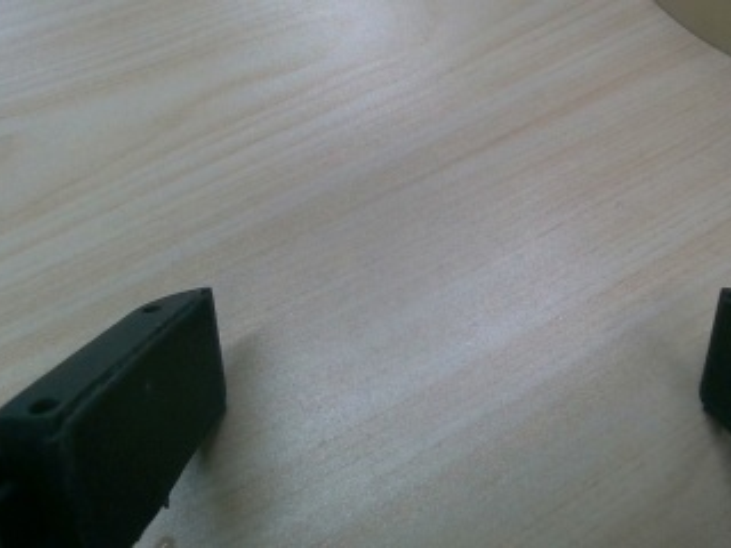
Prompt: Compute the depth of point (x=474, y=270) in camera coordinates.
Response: roughly 11.5 centimeters

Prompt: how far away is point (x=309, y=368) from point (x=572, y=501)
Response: roughly 6.1 centimeters

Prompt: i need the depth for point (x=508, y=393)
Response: roughly 10.3 centimeters

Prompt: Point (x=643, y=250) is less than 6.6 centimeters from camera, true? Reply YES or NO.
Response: NO

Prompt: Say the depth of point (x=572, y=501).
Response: roughly 9.4 centimeters

